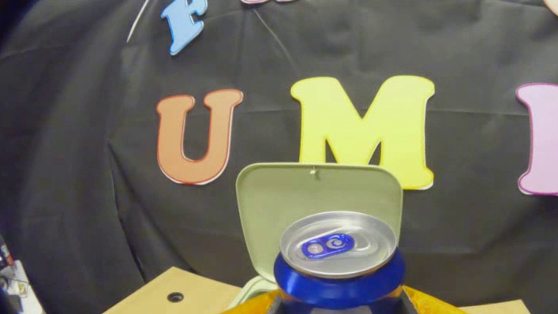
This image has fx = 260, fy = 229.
> Estimate the distance from the camera to the pop can near (340,285).
3.3 in
> Looking at this photo, what's the depth of point (260,165)?
10.8 in
> Check whether the distance from the camera to point (470,252) exceeds 9 in.
yes
